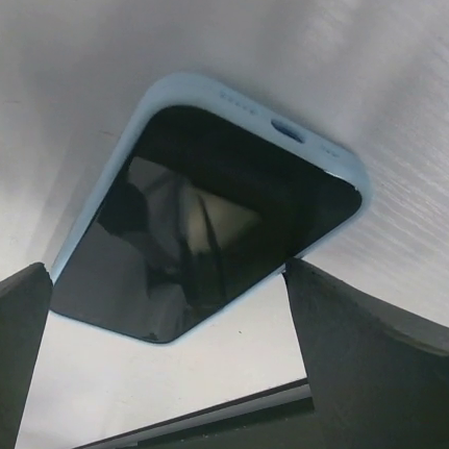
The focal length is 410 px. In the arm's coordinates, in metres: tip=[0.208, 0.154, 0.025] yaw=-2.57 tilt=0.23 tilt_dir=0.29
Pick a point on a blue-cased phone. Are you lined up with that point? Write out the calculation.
Blue-cased phone: pixel (202, 219)
Spot straight below the gripper: (172, 252)
Offset right in the picture ≈ 0.010 m
Offset up in the picture ≈ 0.020 m
Picture right, in the arm's axes = (cos(yaw), sin(yaw)) = (cos(-2.57), sin(-2.57)) = (-0.841, -0.541)
Picture up, in the arm's axes = (-sin(yaw), cos(yaw)) = (0.541, -0.841)
Move = offset right × picture right + offset up × picture up = 0.010 × (-0.841, -0.541) + 0.020 × (0.541, -0.841) = (0.002, -0.022) m
Target = tip + move = (0.208, 0.154) + (0.002, -0.022) = (0.210, 0.132) m
Length of the move = √(0.002² + (-0.022)²) = 0.022 m
Lined up (within 0.02 m)? 0.022 ≥ 0.02, so no
